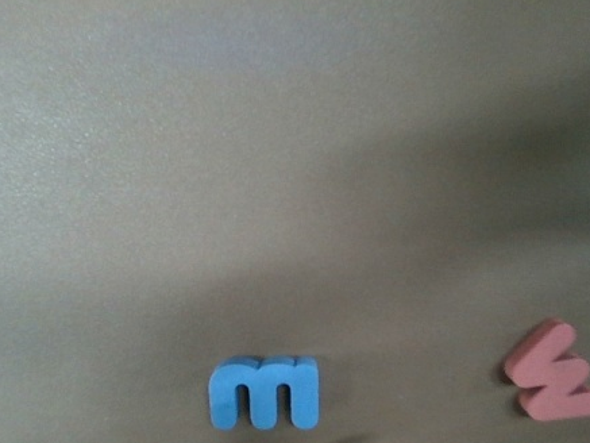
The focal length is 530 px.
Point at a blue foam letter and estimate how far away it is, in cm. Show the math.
Pixel: (262, 377)
Edge pixels: (263, 359), (263, 428)
Size in pixels = 428 - 359 = 69 px
True size ≈ 2.4 cm
Distance = focal length * true size / size in pixels = 530 * 2.4 / 69 = 18.4 cm
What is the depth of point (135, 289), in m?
0.173
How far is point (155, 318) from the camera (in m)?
0.176
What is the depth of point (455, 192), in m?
0.165
